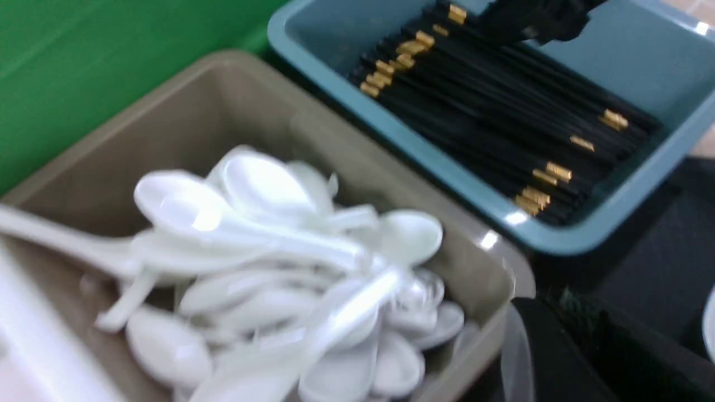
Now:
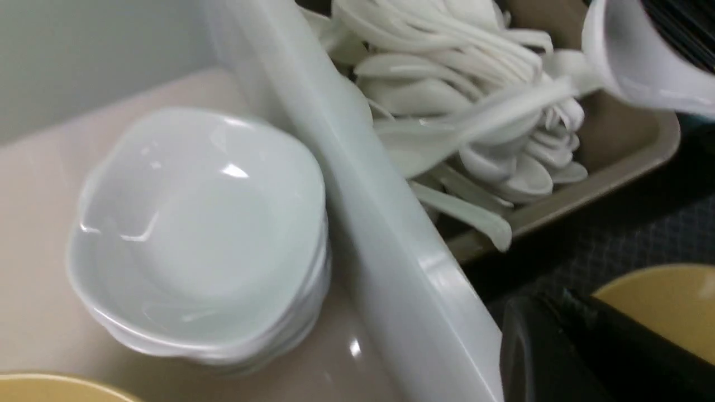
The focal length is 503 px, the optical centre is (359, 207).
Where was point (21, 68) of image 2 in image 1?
out of view
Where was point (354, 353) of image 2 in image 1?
out of view
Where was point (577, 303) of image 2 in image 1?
on the gripper
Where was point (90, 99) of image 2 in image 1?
out of view
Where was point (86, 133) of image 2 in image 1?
out of view
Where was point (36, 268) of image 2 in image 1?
out of view
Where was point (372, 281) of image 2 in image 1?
out of view
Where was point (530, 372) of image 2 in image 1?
on the gripper
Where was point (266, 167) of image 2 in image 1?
out of view
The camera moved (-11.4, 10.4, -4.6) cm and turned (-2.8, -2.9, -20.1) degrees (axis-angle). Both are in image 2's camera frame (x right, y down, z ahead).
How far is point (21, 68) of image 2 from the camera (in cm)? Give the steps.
In image 1: out of view, so can't triangulate
Depth by eye ≈ 36.2 cm
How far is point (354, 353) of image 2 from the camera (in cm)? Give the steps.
In image 1: out of view, so can't triangulate
Depth by eye ≈ 35.5 cm
